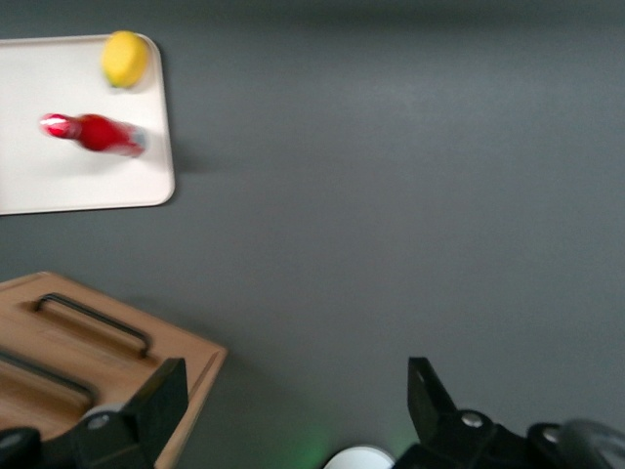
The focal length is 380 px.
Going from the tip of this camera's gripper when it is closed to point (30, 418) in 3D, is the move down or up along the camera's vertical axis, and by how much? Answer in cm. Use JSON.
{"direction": "down", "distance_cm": 12.4}

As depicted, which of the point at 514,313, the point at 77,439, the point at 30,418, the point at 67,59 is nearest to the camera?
the point at 77,439

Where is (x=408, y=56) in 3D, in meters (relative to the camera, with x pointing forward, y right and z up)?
(0.612, 0.150, 0.293)

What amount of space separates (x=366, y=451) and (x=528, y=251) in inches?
18.27

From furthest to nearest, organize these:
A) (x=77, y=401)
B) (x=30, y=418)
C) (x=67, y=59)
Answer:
1. (x=67, y=59)
2. (x=77, y=401)
3. (x=30, y=418)

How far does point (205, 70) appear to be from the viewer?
604mm

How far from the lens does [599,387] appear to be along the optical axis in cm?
69.8

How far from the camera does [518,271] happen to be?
0.66 metres

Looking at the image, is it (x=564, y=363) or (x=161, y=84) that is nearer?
(x=161, y=84)

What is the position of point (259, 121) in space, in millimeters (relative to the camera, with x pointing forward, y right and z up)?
(617, -95, 186)

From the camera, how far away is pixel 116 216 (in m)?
0.63

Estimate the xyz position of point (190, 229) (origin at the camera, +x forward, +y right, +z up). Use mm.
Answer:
(636, -213, 10)

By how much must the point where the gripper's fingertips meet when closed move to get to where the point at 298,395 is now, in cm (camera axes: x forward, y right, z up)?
(52.5, -2.4, -23.7)

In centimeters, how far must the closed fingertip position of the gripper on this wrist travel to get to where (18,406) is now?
37.5

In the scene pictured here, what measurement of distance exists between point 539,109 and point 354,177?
0.33 m

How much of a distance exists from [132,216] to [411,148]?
0.48m

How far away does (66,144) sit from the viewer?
23.96 inches

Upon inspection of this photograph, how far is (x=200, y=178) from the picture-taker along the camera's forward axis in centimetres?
62.6

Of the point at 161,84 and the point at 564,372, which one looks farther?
the point at 564,372

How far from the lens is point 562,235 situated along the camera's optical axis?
65.9 centimetres

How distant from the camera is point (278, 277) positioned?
651mm

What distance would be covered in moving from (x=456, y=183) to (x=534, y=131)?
0.16 m

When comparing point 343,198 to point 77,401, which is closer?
point 77,401

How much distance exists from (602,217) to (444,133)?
1.054 feet

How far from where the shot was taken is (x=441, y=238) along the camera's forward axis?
2.139 ft

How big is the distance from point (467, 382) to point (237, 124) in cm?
61.3

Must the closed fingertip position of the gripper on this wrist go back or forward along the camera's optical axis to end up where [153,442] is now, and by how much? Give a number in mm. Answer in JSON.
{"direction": "back", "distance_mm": 40}
